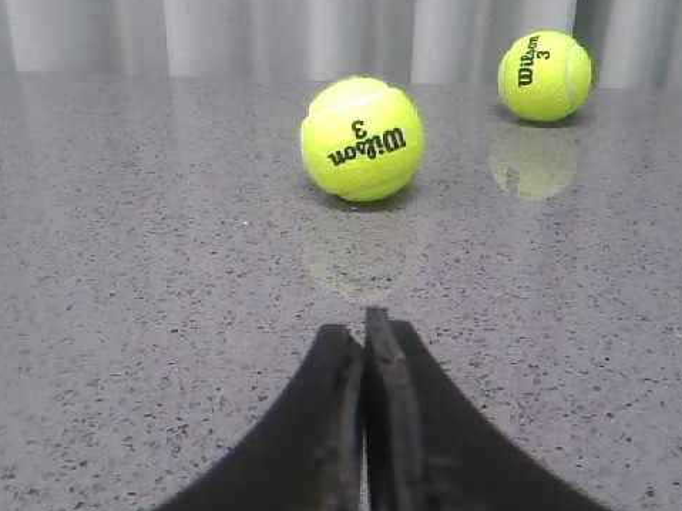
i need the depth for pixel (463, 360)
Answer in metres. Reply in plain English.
It's about 0.259 m away.
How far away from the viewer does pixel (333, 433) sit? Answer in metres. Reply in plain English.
Around 0.085 m.
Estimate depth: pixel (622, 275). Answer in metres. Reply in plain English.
Maybe 0.316 m.
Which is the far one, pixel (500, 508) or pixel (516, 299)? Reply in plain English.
The farther one is pixel (516, 299).
